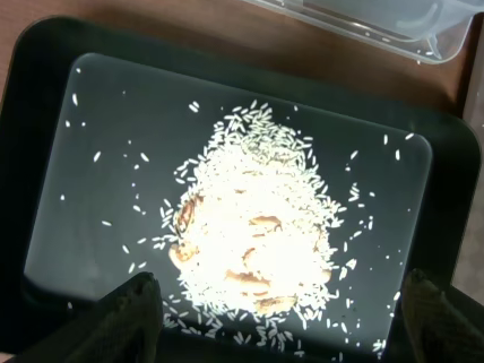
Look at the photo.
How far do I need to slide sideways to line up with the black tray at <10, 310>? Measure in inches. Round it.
left 7 in
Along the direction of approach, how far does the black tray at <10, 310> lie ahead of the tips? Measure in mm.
approximately 90 mm
